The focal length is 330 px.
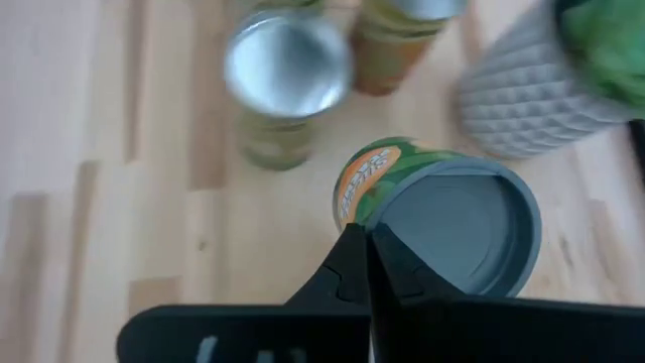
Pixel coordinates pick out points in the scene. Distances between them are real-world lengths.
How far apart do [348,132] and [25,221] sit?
0.283 metres

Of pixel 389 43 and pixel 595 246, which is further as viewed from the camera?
pixel 595 246

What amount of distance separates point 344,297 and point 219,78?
0.310 meters

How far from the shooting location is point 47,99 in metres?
0.284

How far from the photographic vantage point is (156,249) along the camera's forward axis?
272mm

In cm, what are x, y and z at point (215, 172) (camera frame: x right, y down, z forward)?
(-10.1, -1.1, 29.9)

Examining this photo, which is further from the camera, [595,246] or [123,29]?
[595,246]

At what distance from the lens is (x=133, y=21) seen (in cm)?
32.0

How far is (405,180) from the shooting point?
0.107 meters

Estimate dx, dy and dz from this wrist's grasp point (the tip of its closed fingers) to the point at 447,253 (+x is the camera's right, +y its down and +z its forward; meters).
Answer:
(0.038, 0.009, 0.023)

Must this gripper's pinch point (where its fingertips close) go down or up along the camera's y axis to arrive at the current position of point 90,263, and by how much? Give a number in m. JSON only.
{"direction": "down", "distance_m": 0.044}

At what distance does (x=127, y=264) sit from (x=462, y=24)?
45.2cm

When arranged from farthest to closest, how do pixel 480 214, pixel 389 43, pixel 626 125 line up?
1. pixel 626 125
2. pixel 389 43
3. pixel 480 214

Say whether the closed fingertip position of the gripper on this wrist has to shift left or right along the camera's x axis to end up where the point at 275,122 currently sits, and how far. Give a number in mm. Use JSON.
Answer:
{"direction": "left", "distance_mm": 39}

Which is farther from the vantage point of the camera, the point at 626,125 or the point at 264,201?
the point at 626,125

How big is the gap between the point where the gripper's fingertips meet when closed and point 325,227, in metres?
0.200

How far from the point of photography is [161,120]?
30.1 cm

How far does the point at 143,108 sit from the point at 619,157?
1.802 feet

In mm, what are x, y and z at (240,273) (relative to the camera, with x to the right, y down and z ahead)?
(-74, 76, 281)

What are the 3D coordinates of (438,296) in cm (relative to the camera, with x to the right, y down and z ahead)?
(2.1, 2.1, 6.2)

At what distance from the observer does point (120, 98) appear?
29.8 cm

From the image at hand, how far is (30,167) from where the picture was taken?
26.8cm

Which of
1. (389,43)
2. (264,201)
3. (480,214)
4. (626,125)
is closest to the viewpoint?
(480,214)

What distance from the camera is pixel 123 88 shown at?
30.1cm

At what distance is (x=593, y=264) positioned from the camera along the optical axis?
0.363m

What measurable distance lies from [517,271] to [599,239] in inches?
13.41

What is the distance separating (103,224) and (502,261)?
28.8 cm
